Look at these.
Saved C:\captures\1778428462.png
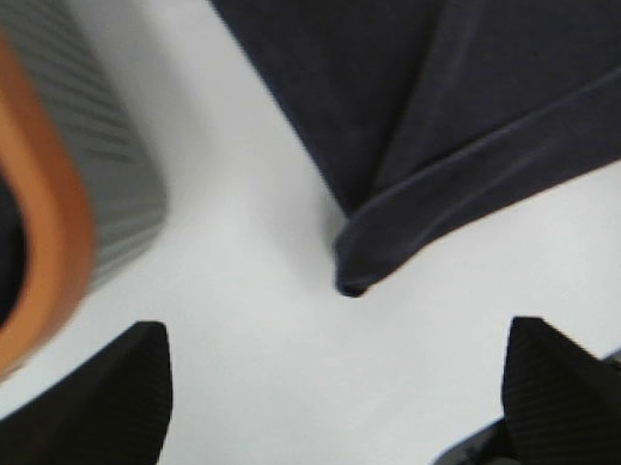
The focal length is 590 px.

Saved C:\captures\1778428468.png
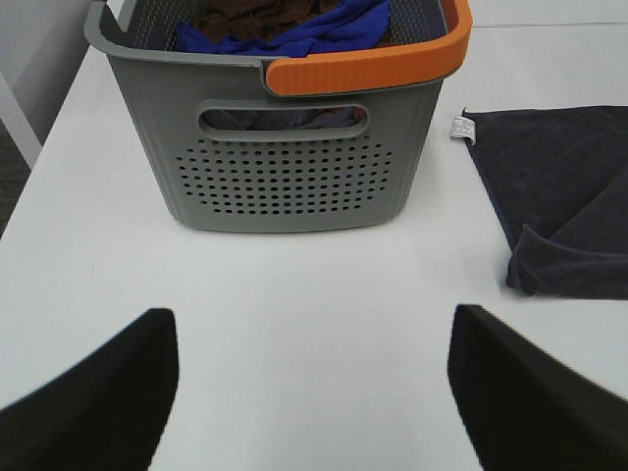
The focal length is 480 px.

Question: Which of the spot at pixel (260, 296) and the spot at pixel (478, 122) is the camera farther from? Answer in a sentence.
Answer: The farther one is the spot at pixel (478, 122).

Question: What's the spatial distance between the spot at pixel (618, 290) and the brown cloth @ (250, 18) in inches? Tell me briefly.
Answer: Estimated: 18.8 inches.

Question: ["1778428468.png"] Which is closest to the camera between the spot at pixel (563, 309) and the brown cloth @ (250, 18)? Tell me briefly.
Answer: The spot at pixel (563, 309), by the look of it.

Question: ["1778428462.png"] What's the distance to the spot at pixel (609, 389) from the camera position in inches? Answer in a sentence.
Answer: I'd estimate 3.5 inches.

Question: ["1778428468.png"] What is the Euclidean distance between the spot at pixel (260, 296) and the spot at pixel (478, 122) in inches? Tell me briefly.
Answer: 12.9 inches or so.

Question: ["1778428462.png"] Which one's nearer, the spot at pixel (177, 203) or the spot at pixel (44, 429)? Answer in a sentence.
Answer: The spot at pixel (44, 429) sits closer.

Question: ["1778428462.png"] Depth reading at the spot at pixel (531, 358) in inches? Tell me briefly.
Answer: Close to 4.1 inches.

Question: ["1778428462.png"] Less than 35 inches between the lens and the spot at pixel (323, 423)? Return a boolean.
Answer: true

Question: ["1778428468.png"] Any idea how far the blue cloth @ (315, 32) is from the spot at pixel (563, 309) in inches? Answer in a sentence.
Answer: The distance is about 15.2 inches.

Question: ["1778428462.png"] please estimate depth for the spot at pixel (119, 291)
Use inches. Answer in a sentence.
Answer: The camera is 14.8 inches from the spot at pixel (119, 291).

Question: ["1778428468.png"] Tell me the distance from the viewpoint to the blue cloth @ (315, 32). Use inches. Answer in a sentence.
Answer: I'd estimate 22.1 inches.

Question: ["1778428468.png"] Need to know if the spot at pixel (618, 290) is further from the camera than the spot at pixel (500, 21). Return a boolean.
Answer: false

